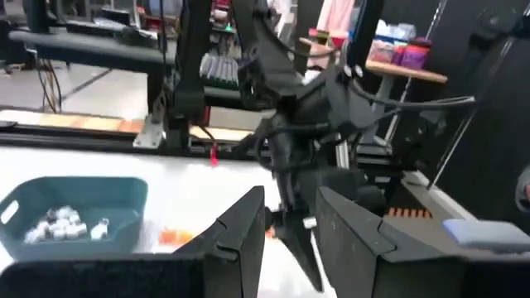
Q: Distance between end-effector fingertips and the blue bin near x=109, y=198?
(1) 13 cm (2) 22 cm (3) 37 cm
A: 3
